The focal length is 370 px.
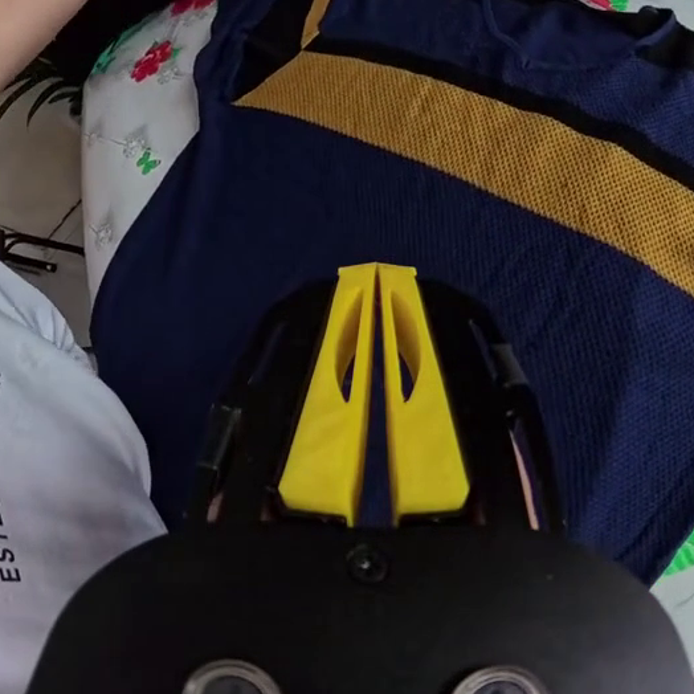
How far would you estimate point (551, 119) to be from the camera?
22.4 centimetres

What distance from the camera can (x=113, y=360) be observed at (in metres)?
0.34

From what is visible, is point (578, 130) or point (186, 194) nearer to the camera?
point (578, 130)

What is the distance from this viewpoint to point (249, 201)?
304 mm

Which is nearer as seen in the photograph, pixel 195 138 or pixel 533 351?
pixel 533 351

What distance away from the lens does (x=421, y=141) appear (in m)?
0.26

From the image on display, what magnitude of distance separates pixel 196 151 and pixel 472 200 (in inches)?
10.96

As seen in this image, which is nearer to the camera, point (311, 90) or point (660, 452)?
point (660, 452)

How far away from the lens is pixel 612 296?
207 millimetres

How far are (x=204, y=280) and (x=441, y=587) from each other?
31.0 cm

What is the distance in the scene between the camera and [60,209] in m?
1.73

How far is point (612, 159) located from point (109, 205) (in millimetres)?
515

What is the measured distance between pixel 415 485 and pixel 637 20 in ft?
1.40

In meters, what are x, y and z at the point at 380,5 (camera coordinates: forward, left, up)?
(0.282, -0.034, 0.351)

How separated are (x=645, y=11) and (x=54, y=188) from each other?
2406 mm

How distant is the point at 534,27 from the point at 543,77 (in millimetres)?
68

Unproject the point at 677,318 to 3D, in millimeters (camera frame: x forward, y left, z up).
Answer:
(192, -221, 8)

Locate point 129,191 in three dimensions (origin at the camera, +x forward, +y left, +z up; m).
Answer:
(0.366, 0.257, 0.170)

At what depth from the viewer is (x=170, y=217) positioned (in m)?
0.33

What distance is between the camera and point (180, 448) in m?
0.31

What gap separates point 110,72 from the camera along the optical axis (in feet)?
1.40
